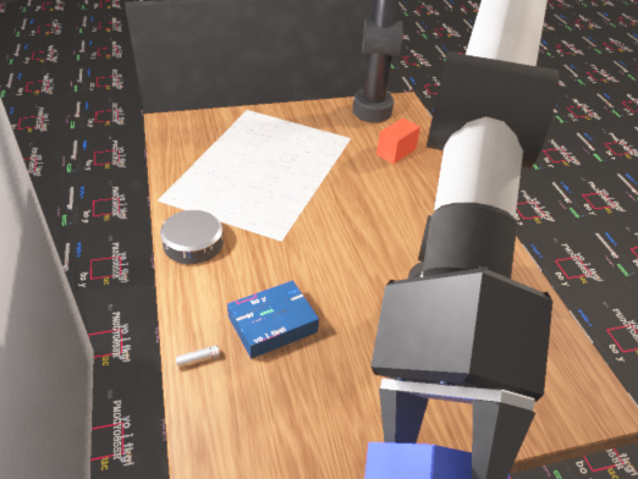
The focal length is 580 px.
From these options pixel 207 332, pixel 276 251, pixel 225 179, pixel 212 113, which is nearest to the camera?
pixel 207 332

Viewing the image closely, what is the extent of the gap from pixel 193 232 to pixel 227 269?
6.9 cm

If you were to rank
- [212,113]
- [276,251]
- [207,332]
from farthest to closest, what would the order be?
[212,113]
[276,251]
[207,332]

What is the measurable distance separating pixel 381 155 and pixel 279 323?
42.4 cm

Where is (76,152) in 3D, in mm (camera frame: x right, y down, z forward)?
(-885, -319, 2125)

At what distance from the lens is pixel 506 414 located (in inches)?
10.23

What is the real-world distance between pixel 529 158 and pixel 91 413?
131.1 cm

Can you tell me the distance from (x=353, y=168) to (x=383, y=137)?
7.2cm

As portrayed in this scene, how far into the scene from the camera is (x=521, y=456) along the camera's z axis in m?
0.62

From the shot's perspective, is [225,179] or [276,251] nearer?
[276,251]

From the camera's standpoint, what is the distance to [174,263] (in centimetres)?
80.6

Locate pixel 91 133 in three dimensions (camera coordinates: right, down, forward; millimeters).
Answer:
(-866, -401, 2214)

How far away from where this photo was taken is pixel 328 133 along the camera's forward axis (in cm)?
106.0

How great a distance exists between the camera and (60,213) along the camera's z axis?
188.3cm

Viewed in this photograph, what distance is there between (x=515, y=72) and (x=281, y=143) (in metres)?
0.73

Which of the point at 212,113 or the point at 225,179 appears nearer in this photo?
the point at 225,179

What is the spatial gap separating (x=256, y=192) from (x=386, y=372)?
644mm

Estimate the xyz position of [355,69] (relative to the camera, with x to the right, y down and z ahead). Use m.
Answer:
(0.084, -0.398, 1.359)

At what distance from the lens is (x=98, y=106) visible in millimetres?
2353

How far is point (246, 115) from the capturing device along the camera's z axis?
3.575ft

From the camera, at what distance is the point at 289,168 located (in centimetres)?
97.8

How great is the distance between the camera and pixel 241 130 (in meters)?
1.05
